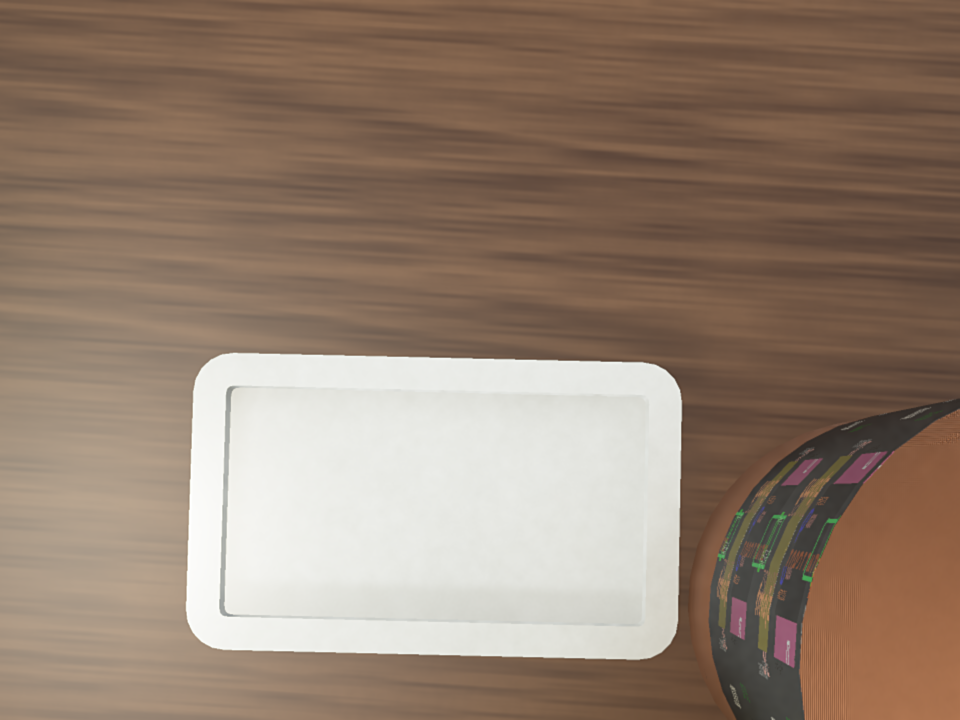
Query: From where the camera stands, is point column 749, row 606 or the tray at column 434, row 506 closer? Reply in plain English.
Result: Checking point column 749, row 606 against the tray at column 434, row 506, the one with less depth is point column 749, row 606.
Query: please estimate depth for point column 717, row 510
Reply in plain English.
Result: Point column 717, row 510 sits 41.5 cm from the camera.
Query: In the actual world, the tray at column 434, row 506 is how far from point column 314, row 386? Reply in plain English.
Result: The distance from the tray at column 434, row 506 to point column 314, row 386 is 3.5 cm.
